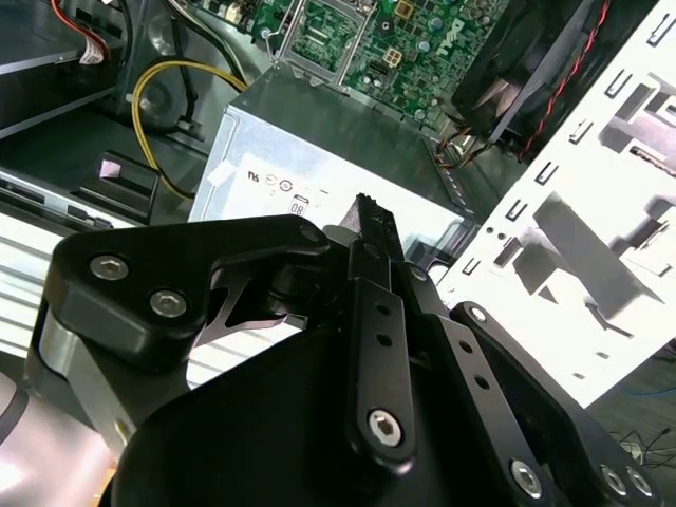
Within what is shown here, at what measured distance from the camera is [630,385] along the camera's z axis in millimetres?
1737

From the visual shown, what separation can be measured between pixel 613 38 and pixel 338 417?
0.190 metres

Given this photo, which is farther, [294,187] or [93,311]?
[294,187]

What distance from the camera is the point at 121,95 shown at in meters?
0.337

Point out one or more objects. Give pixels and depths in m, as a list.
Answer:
- brushed-metal collar [34, 456]: 0.384 m

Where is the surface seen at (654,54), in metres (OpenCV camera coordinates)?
(0.127, -0.078, 0.165)

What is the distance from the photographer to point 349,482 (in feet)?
0.204

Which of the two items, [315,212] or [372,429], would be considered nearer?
[372,429]

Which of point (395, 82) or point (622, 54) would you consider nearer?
point (622, 54)

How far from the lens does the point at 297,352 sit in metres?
0.085

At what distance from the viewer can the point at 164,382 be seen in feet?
0.238

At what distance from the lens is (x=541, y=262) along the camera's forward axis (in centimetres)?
39.3

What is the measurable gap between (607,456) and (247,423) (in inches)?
2.75

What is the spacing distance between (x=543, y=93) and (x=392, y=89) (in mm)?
156

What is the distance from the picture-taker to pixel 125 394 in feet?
0.223

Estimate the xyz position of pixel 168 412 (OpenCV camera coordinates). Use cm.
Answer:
(-2.5, 2.5, 6.3)

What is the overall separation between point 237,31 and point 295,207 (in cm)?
17.6

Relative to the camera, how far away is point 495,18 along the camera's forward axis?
29.5 cm
